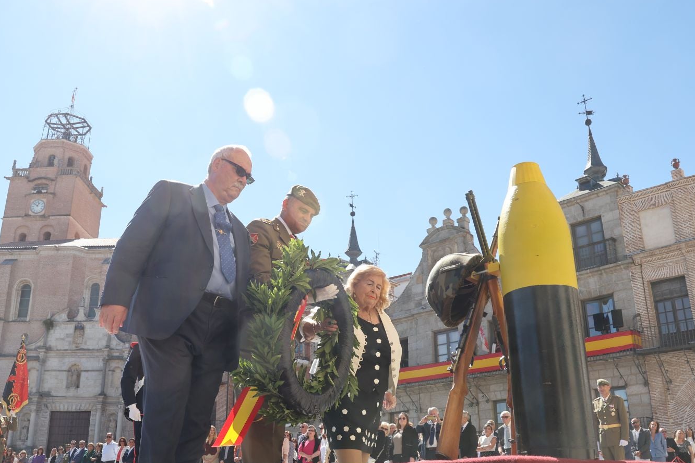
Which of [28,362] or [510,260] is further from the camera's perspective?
[28,362]

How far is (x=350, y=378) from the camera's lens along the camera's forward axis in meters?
4.42

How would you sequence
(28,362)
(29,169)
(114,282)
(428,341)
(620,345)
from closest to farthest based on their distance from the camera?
(114,282)
(620,345)
(428,341)
(28,362)
(29,169)

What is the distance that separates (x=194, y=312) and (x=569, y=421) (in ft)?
7.54

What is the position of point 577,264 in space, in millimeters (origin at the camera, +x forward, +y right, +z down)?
(24964, 8804, 1268)

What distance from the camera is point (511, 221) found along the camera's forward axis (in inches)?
171

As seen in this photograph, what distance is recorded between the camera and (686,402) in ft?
69.4

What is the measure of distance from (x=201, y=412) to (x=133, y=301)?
0.82 meters

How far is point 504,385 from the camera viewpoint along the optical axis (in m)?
24.5

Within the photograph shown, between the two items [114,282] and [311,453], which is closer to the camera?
[114,282]

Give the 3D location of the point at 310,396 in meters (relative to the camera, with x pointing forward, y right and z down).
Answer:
(3.93, -0.23, 1.02)

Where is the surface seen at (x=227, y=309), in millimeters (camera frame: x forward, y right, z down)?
(4098, -770, 501)

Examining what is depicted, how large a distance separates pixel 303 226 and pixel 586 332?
872 inches

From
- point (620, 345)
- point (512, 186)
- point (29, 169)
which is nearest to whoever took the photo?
point (512, 186)

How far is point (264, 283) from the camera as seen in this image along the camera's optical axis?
165 inches

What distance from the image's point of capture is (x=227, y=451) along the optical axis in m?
18.4

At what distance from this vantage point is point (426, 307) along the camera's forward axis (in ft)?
93.8

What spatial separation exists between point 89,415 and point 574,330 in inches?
1501

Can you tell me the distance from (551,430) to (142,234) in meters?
2.67

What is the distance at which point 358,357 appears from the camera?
4641 mm

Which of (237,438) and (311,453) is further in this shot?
(311,453)

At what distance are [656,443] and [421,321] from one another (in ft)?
45.1

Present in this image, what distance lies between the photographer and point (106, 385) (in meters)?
37.4
